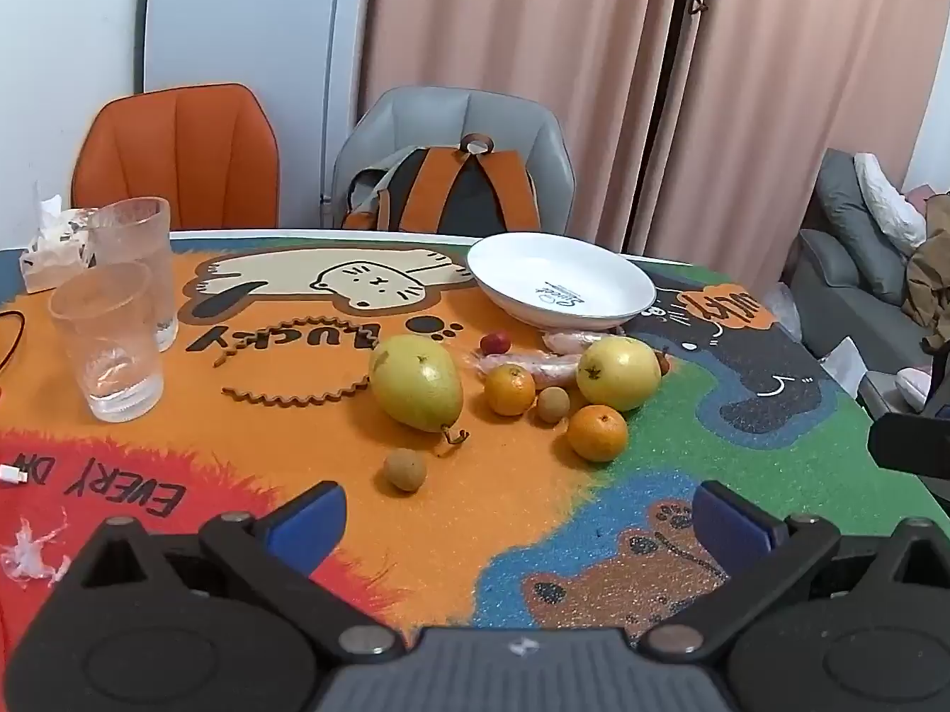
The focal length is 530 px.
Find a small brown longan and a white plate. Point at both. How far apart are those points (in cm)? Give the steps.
Small brown longan: at (403, 468), depth ≈ 32.1 cm
White plate: at (552, 282), depth ≈ 61.0 cm
Offset in the image plane ≈ 19.3 cm
Depth offset = 61.0 - 32.1 = 28.9 cm
Total distance = √(offset in the image plane² + depth offset²) = √(19.3² + 28.9²) = 34.8 cm
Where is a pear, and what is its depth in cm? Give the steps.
Pixel: (414, 381)
Opposite edges: (410, 335), (420, 430)
Span in the image = √((420 - 410)² + (430 - 335)²) = 96 px
Actual span ≈ 6.7 cm
Depth = focal length · actual span / span in the image = 530 · 6.7 / 96 = 37.0 cm
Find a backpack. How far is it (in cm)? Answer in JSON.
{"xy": [470, 190], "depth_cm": 92.2}
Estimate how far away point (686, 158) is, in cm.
175.0
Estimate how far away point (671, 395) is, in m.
0.470
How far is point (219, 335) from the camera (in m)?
0.427
